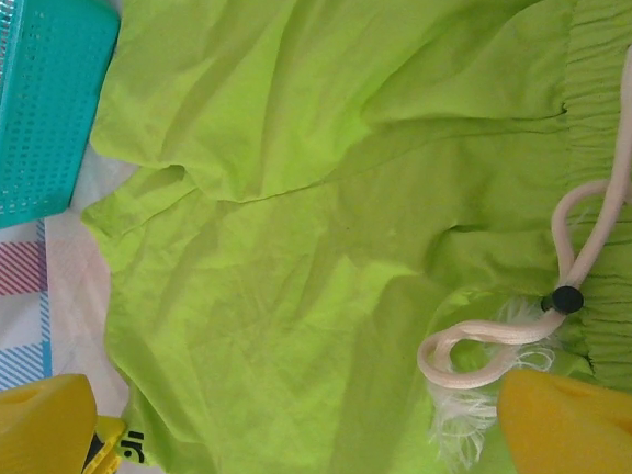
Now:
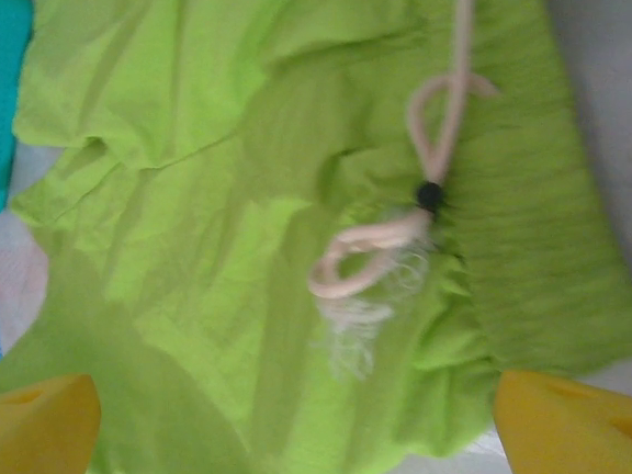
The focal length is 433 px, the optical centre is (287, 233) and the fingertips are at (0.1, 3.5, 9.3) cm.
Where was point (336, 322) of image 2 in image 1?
[447, 409]
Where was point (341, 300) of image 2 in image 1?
[458, 390]
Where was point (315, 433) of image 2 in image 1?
out of view
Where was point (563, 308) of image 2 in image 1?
out of view
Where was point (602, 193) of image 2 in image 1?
out of view
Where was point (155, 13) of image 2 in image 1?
[255, 56]
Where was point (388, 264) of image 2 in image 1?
[513, 361]
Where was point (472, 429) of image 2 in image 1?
out of view
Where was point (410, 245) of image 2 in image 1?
[537, 343]
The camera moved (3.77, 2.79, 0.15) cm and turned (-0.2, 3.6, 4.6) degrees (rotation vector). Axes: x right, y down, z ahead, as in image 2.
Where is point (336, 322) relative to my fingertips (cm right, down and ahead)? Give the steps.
Match in image 1: (447, 409)
Lens distortion: small
Corrected for the turn = (447, 409) rotated by (0.2, -3.6, -4.6) degrees = (430, 391)
Disparity in x = 430 - 336 = 94 px
Pixels from centre = 430 - 287 = 143 px
Depth = (focal length * move right - pixels from centre * move ahead) / disparity = (433 * 3.77 - 143 * 0.15) / 94 = (1632.41 - 21.45) / 94 = 1610.96 / 94 = 17.1 cm
Right of the camera = (x - centre x) * depth / focal length = (336 - 287) * 17.1 / 433 = 1.9 cm
Down from the camera = (y - centre y) * depth / focal length = (322 - 233) * 17.1 / 433 = 3.5 cm
From the fingertips = (right, down, depth) - fingertips = (1.9, 3.5, 17.1) - (0.1, 3.5, 9.3) = (1.8, 0.0, 7.8) cm
Would the fingertips close on that exact spot? no
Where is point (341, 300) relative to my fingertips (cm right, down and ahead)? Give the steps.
Match in image 1: (458, 390)
Lens distortion: small
Corrected for the turn = (458, 390) rotated by (0.2, -3.6, -4.6) degrees = (439, 372)
Disparity in x = 439 - 341 = 98 px
Pixels from centre = 439 - 287 = 152 px
Depth = (focal length * move right - pixels from centre * move ahead) / disparity = (433 * 3.77 - 152 * 0.15) / 98 = (1632.41 - 22.8) / 98 = 1609.61 / 98 = 16.4 cm
Right of the camera = (x - centre x) * depth / focal length = (341 - 287) * 16.4 / 433 = 2.0 cm
Down from the camera = (y - centre y) * depth / focal length = (300 - 233) * 16.4 / 433 = 2.5 cm
From the fingertips = (right, down, depth) - fingertips = (2.0, 2.5, 16.4) - (0.1, 3.5, 9.3) = (1.9, -1.0, 7.1) cm
Would the fingertips close on that exact spot? no
